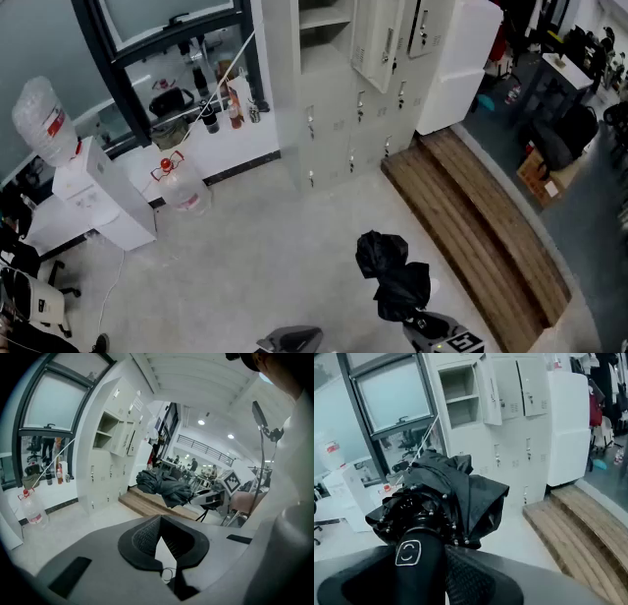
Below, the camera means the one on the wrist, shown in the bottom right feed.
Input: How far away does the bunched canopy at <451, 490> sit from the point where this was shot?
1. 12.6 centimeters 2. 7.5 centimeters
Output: 1
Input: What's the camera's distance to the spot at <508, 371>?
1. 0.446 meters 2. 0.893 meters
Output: 2
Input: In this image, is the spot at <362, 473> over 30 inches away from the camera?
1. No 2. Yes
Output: 2
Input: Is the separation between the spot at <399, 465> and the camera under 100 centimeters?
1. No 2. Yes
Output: 1
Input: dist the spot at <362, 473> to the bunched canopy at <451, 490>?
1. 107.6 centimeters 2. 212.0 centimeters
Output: 2
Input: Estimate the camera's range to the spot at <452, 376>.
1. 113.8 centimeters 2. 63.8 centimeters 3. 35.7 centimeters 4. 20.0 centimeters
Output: 1
